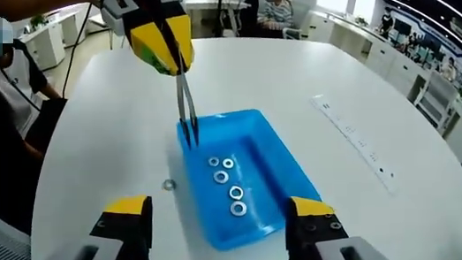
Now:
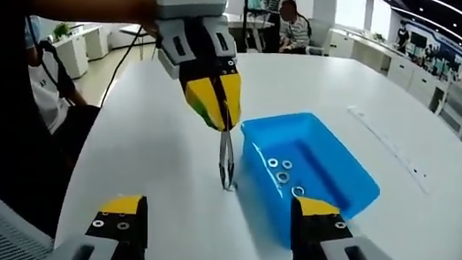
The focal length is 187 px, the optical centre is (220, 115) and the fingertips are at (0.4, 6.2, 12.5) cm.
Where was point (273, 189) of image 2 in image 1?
[208, 190]
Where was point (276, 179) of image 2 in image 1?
[214, 179]
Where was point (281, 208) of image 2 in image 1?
[213, 209]
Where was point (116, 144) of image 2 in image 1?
[79, 143]
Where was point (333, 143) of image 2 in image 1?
[276, 142]
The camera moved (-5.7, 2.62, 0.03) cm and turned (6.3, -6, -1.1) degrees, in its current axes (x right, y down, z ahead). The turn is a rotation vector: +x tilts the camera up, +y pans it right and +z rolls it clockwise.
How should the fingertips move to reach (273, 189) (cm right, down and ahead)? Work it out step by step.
Same point in image 1: (208, 190)
Lens distortion: too large to triangulate
Depth by eye ≈ 17.2 cm
Right of the camera ≈ 5.3 cm
Down from the camera ≈ 7.4 cm
From the fingertips = (right, down, depth) - fingertips = (5.3, 7.4, 17.2) - (0.4, 6.2, 12.5) = (4.9, 1.2, 4.7) cm
Between the fingers? no
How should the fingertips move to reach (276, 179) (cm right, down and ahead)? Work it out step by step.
Same point in image 1: (214, 179)
Lens distortion: too large to triangulate
Depth by eye ≈ 22.5 cm
Right of the camera ≈ 7.3 cm
Down from the camera ≈ 8.2 cm
From the fingertips = (right, down, depth) - fingertips = (7.3, 8.2, 22.5) - (0.4, 6.2, 12.5) = (6.9, 2.0, 10.0) cm
Between the fingers? no
